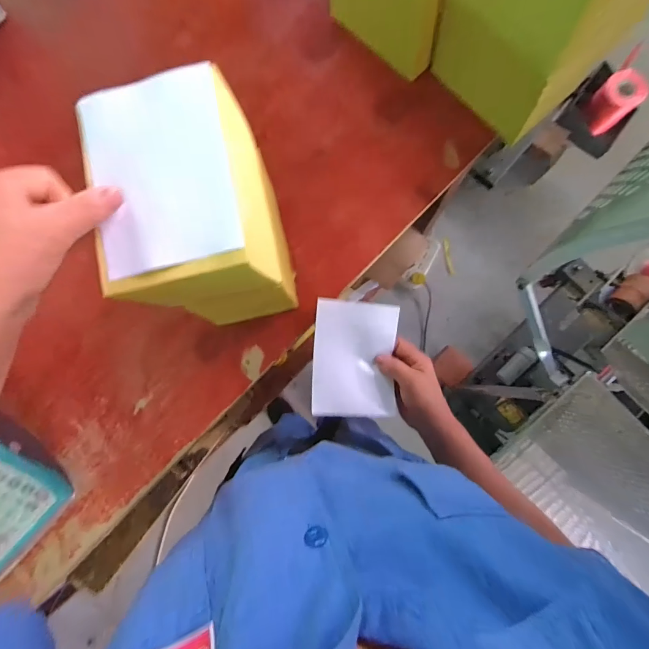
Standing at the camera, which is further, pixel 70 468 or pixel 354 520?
pixel 70 468

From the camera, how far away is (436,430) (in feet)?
1.472

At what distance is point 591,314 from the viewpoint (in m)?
1.117

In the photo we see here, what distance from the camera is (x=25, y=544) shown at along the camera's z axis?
462mm

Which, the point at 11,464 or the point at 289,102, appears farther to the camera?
the point at 289,102

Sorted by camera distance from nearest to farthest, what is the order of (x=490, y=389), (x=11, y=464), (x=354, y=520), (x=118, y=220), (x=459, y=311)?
1. (x=354, y=520)
2. (x=118, y=220)
3. (x=11, y=464)
4. (x=490, y=389)
5. (x=459, y=311)

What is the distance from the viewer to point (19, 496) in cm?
43.7

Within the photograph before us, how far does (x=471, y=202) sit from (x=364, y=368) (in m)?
1.046

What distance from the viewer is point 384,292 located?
1.324 meters

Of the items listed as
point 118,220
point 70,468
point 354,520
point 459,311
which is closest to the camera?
point 354,520

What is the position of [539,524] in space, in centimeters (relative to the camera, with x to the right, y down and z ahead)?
(24.1, 22.4, 39.9)

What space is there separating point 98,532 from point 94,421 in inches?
5.80

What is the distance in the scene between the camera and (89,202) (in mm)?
257

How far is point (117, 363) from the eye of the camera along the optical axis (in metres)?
0.502

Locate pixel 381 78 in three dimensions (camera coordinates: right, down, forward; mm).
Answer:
(78, -338, 489)

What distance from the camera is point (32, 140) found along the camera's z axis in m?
0.549

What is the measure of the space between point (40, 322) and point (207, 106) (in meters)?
0.405

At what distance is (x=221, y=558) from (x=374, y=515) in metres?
0.107

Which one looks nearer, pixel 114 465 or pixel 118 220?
pixel 118 220

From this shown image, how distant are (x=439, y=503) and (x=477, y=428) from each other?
0.970 meters

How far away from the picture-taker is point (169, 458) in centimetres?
48.6

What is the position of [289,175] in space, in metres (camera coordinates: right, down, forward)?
(-0.049, -0.209, 0.501)

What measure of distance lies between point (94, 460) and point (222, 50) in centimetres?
61.2
